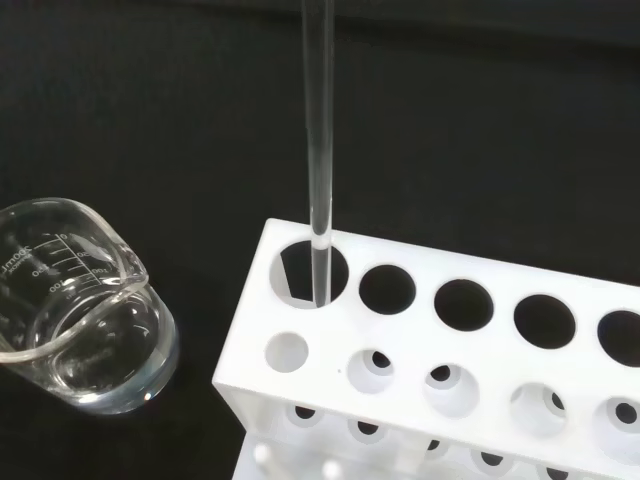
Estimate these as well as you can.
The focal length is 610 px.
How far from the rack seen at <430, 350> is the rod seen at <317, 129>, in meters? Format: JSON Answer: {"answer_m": 0.087}
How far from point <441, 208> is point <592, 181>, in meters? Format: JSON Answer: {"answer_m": 0.087}
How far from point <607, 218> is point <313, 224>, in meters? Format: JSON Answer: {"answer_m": 0.193}
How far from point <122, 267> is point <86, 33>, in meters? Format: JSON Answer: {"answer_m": 0.264}
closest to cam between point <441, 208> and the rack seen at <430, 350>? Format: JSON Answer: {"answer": "rack seen at <430, 350>"}
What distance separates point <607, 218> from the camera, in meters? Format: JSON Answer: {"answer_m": 0.339}
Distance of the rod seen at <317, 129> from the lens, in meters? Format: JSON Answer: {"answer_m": 0.195}
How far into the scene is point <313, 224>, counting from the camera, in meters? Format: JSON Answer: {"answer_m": 0.231}
